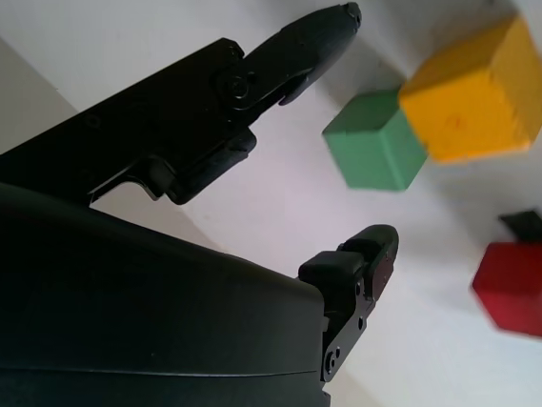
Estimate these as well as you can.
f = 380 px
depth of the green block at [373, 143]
22.3cm
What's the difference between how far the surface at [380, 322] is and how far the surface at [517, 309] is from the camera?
26.2cm
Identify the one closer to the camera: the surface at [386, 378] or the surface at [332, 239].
the surface at [332, 239]
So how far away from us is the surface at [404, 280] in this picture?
39.7cm
